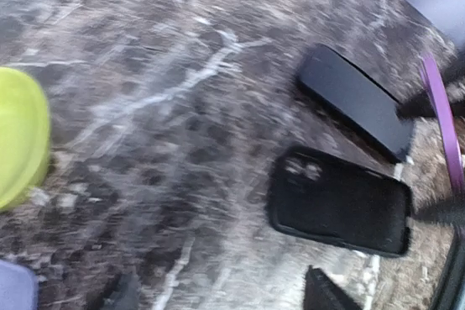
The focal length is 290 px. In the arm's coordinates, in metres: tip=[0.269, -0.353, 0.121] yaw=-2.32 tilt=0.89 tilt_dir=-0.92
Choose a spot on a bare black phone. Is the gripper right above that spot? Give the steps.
Bare black phone: at (356, 99)
Going straight down, the gripper lands at: (189, 276)
Gap right in the image ≈ 0.165 m
Gap up in the image ≈ 0.159 m
Image right, in the arm's axes = (cos(yaw), sin(yaw)) = (cos(-2.32), sin(-2.32)) = (-0.681, -0.732)
Image up, in the arm's axes = (-sin(yaw), cos(yaw)) = (0.732, -0.681)
Move = gap right · image right + gap up · image up = 0.165 · (-0.681, -0.732) + 0.159 · (0.732, -0.681) = (0.004, -0.229) m
Goal = tip + move = (0.269, -0.353) + (0.004, -0.229) = (0.273, -0.582) m
Length of the move = √(0.004² + (-0.229)²) = 0.229 m
Lined up (within 0.02 m)? 0.229 ≥ 0.02, so no
